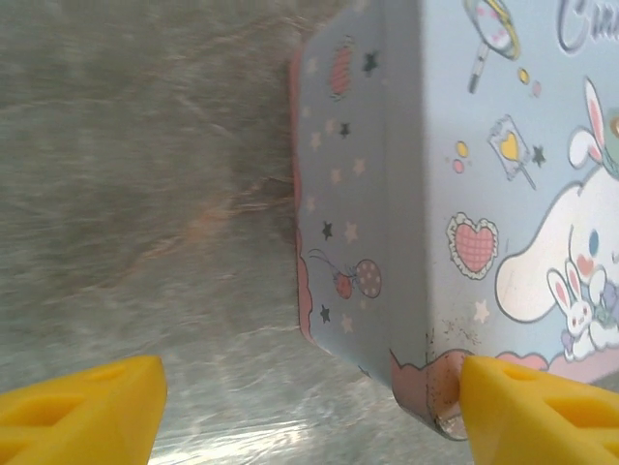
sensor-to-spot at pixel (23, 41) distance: 11.0 cm.
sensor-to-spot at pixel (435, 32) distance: 8.6 cm.
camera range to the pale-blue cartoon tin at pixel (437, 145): 8.8 cm.
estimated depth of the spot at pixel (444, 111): 8.8 cm.
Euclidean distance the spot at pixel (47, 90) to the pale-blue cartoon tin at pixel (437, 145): 11.3 cm.
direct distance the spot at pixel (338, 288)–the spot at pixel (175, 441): 8.1 cm.
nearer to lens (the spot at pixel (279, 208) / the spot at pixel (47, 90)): The spot at pixel (47, 90).
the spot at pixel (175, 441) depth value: 13.5 cm.
